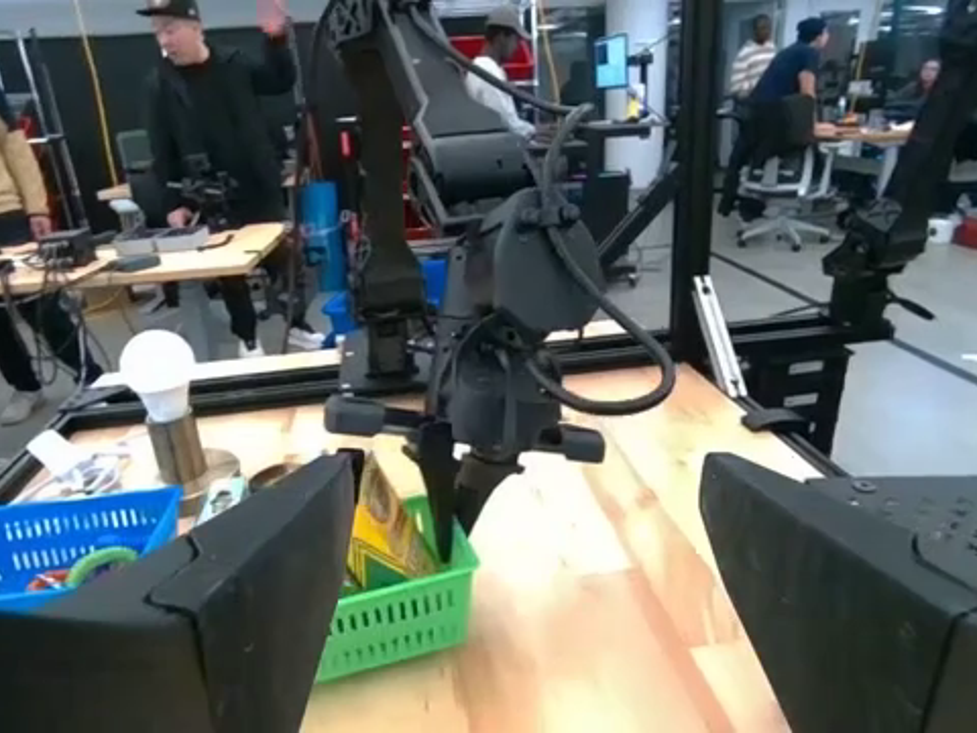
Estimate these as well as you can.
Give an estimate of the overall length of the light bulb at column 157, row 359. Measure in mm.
About 78 mm.
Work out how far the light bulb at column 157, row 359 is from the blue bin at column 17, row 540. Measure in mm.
Looks like 168 mm.
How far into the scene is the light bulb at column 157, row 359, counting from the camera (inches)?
Close to 21.5 in.
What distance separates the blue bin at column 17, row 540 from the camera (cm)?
49.0 cm from the camera.
